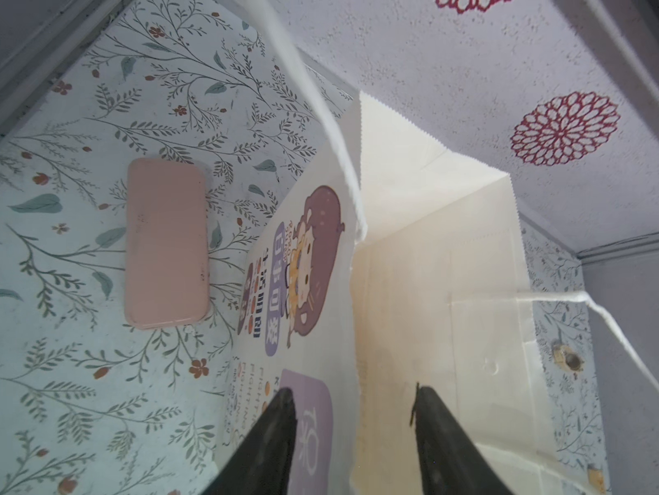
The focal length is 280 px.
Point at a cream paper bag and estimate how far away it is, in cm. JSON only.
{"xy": [468, 229], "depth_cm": 19.0}
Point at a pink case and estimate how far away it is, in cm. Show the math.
Position in the image: (166, 293)
Endpoints: (167, 160), (167, 326)
Size in the image = 326 - 160 = 166 px
Physical size ≈ 16.3 cm
Depth = focal length · physical size / size in the image = 280 · 16.3 / 166 = 27.5 cm
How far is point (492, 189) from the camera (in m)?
0.181
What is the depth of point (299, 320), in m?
0.146
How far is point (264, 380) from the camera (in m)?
0.188
